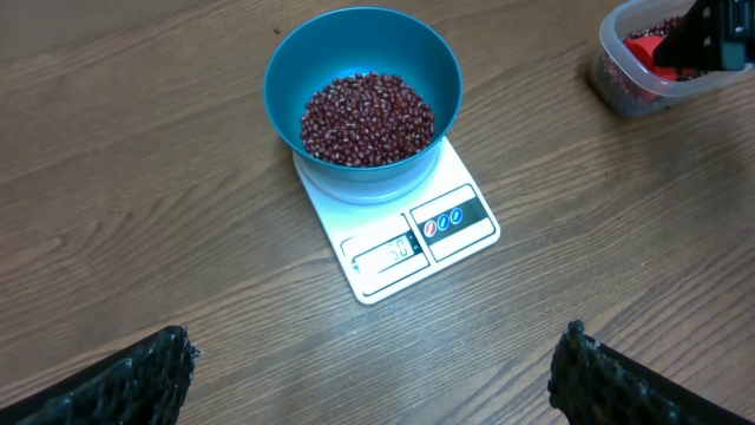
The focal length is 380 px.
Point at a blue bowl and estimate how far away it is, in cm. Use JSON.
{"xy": [355, 40], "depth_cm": 37.4}
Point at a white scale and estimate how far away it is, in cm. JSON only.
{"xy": [407, 224], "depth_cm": 36.4}
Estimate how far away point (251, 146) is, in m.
0.419
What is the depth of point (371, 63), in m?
0.391
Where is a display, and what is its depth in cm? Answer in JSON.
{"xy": [394, 252], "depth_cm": 35.7}
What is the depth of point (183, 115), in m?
0.434
